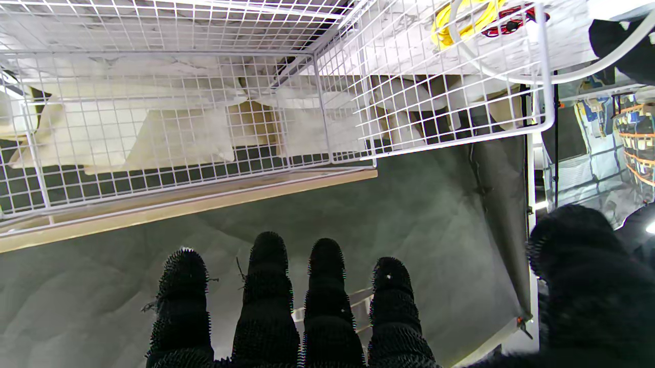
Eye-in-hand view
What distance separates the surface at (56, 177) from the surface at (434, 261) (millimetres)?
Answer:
Around 1147 mm
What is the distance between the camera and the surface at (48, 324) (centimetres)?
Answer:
Around 58.3 cm
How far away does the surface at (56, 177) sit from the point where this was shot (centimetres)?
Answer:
Around 61.1 cm
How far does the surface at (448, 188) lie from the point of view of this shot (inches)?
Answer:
Around 44.9 in
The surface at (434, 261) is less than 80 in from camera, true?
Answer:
Yes
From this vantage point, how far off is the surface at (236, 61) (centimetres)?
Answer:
Around 40.5 cm
